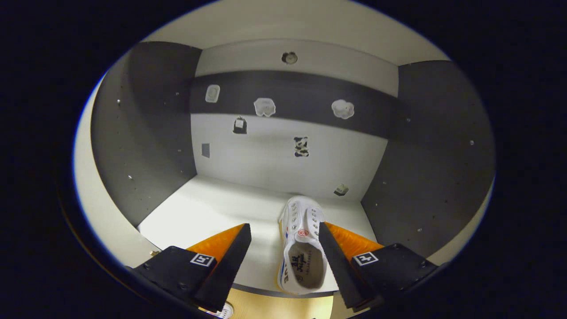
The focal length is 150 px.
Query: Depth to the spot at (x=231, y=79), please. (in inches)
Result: 9.9 inches
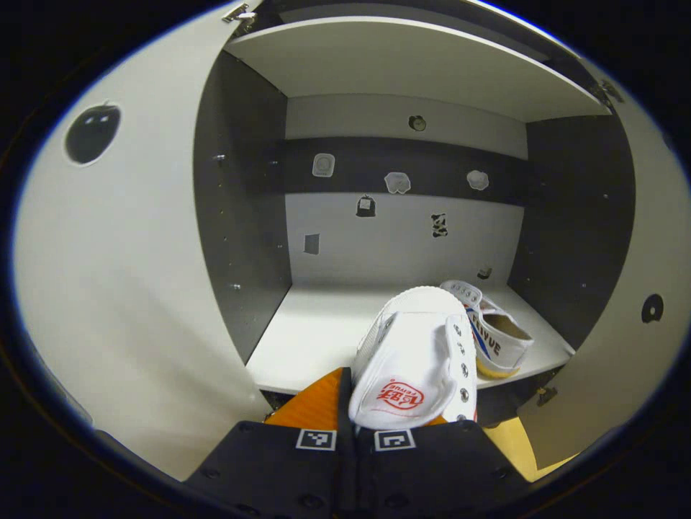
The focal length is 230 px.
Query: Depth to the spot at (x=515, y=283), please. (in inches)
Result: 16.2 inches
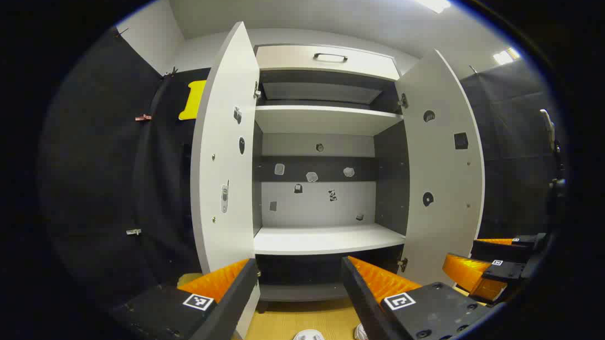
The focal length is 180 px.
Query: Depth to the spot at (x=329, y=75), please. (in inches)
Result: 21.7 inches
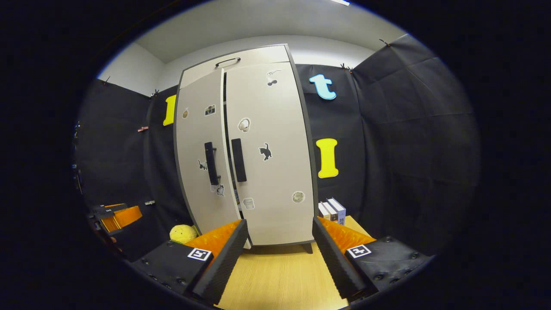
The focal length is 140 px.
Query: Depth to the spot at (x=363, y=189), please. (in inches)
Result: 37.4 inches
